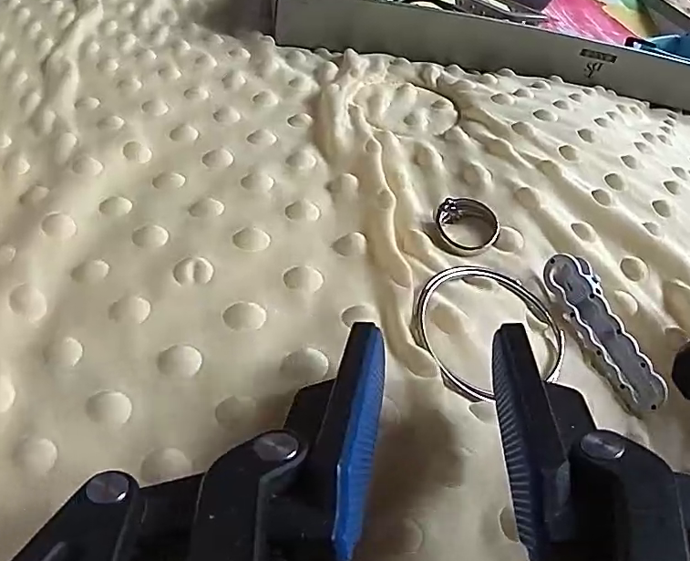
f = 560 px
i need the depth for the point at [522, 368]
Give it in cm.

~10.4 centimetres

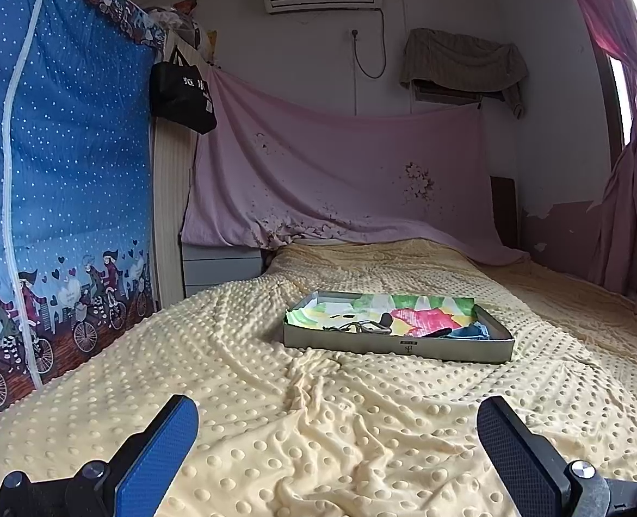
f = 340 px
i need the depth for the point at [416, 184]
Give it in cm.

~187.6 centimetres

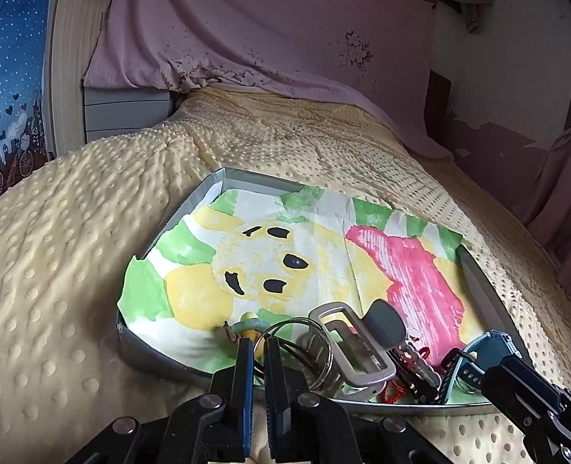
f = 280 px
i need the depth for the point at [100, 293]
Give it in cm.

~16.1 centimetres

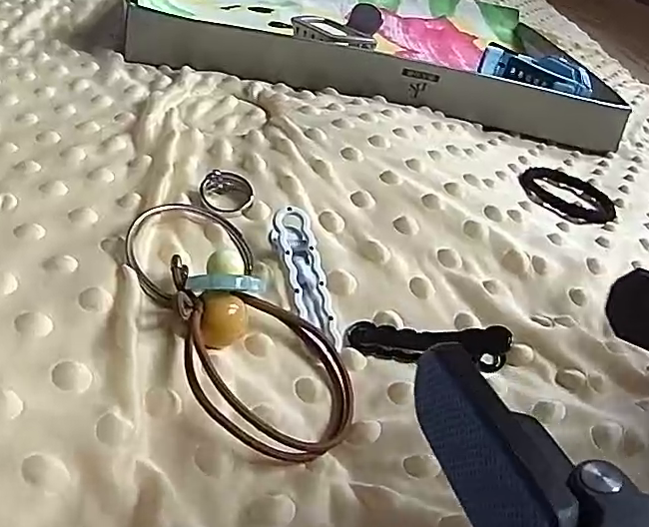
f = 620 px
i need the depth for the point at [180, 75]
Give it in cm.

~33.0 centimetres

